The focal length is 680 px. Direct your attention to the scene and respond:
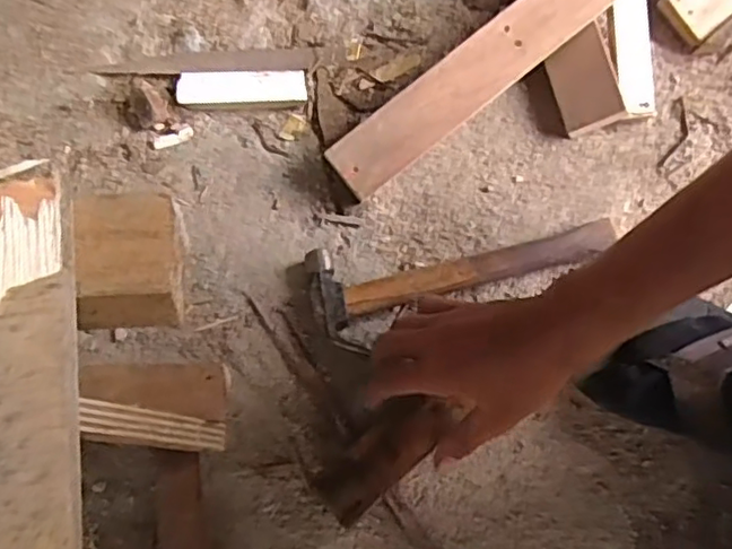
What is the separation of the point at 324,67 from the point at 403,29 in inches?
3.17

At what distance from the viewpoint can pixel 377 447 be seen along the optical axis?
1.614 feet

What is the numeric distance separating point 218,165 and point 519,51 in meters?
0.271

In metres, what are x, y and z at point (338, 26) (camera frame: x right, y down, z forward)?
(-0.025, -0.224, 0.615)

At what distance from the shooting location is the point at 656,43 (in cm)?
61.5

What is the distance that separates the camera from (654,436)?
1.681 feet

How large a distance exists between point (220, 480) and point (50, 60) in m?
0.387

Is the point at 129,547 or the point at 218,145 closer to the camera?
the point at 129,547

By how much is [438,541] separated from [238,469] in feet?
0.518

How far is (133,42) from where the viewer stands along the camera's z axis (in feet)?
1.951

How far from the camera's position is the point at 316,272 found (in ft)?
1.766

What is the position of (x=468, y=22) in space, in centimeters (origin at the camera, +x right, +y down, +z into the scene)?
(9.4, -23.1, 62.3)

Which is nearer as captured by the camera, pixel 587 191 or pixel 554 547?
pixel 554 547

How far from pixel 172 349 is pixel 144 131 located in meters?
0.199

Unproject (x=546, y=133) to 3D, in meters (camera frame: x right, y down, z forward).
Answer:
(0.158, -0.123, 0.596)

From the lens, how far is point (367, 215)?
0.573 metres

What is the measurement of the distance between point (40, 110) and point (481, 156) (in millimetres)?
389

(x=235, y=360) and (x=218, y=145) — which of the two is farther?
(x=218, y=145)

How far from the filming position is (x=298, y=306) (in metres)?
0.551

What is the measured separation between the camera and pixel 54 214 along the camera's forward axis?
234mm

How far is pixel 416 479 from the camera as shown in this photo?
20.23 inches
